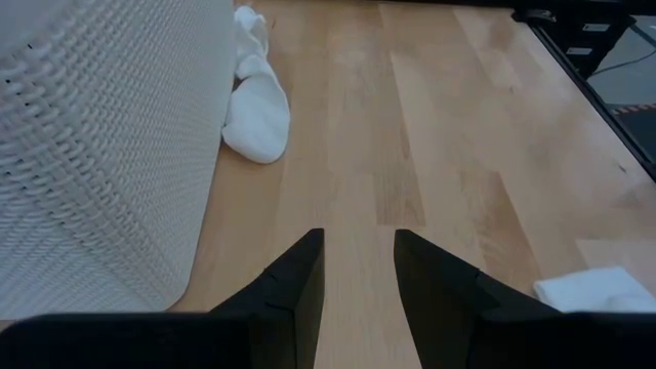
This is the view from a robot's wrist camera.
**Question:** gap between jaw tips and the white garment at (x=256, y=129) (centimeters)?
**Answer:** Around 25 cm, I'd say.

